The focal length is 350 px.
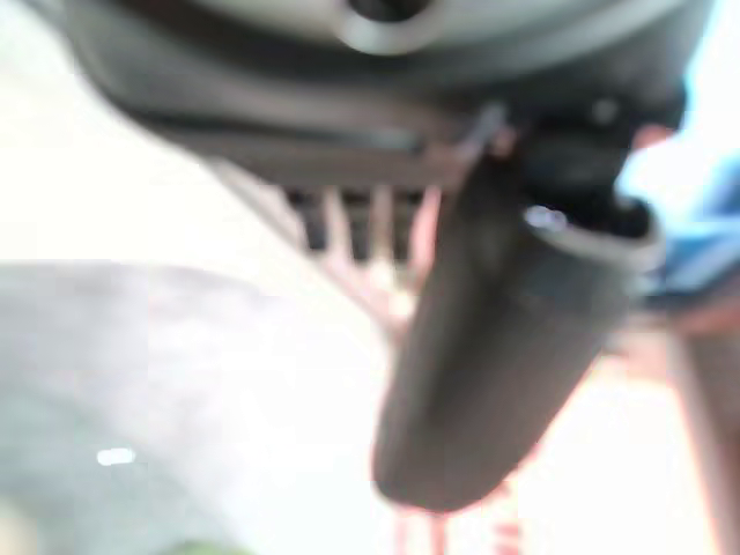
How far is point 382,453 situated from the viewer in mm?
93

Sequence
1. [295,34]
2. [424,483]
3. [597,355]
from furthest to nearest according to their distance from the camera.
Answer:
[424,483]
[597,355]
[295,34]

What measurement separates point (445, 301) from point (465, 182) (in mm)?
21

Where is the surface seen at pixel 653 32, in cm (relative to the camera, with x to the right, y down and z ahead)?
(3.3, -3.1, 4.2)

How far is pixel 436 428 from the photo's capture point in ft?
0.25

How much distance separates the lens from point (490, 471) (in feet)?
0.28

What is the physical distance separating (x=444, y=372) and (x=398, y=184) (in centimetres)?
4.1

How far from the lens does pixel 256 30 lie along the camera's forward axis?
0.04 meters

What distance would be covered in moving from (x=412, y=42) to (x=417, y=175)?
28 millimetres

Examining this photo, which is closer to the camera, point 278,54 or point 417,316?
point 278,54

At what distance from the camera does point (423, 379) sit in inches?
2.89

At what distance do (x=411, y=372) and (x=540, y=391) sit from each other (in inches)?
1.02

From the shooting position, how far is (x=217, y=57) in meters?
0.04

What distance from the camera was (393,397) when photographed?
85 mm

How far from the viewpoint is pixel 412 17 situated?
1.75 inches

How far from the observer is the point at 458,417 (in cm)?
7.3

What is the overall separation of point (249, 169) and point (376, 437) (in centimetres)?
7.4

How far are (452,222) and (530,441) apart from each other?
0.05 m

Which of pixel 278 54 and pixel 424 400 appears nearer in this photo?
pixel 278 54

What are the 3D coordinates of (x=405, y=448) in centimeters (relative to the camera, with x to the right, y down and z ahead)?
(0.4, 3.8, 8.4)

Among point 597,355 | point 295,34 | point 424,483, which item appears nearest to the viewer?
point 295,34

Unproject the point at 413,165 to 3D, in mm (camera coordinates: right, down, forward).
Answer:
(5, -23, 64)
